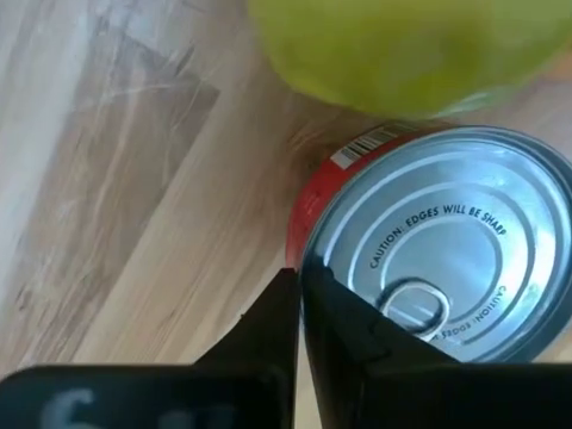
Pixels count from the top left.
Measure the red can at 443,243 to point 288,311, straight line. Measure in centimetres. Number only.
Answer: 5.5
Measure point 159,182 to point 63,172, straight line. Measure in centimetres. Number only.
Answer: 2.7
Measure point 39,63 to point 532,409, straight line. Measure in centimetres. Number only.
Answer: 12.0
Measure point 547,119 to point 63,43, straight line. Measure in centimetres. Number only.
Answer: 13.7
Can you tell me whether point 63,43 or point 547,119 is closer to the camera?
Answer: point 63,43
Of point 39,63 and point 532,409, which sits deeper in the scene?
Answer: point 39,63
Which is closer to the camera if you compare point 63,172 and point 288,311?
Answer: point 288,311
